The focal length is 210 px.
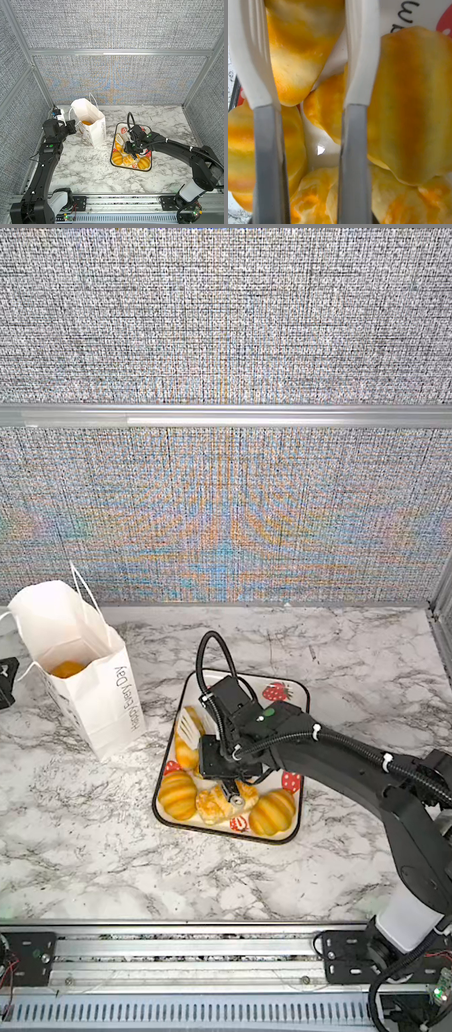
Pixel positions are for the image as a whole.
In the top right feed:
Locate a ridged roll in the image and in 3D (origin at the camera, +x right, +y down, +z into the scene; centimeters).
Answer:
[232,156], at (-7.2, 2.7, 13.6)

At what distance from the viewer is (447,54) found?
104 millimetres

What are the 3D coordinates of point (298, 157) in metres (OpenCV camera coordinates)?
(-0.031, 0.030, 0.154)

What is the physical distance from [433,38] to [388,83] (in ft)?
0.102

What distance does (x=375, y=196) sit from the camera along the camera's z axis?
0.133 meters

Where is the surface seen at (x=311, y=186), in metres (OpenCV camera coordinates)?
(-0.020, 0.046, 0.147)

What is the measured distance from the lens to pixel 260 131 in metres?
0.066

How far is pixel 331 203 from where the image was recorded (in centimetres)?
13.5

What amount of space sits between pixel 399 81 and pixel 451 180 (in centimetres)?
8.9

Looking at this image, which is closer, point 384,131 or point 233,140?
point 384,131

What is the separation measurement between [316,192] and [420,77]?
93 mm

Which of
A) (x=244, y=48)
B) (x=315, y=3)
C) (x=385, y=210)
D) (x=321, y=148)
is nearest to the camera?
(x=244, y=48)

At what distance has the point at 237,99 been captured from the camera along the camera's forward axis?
0.545ft

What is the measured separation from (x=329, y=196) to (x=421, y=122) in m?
0.073

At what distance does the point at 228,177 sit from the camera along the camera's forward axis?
0.441ft

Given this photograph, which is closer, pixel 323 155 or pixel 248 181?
pixel 248 181

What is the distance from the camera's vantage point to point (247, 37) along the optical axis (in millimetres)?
67

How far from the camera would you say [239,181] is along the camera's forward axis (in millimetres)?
134
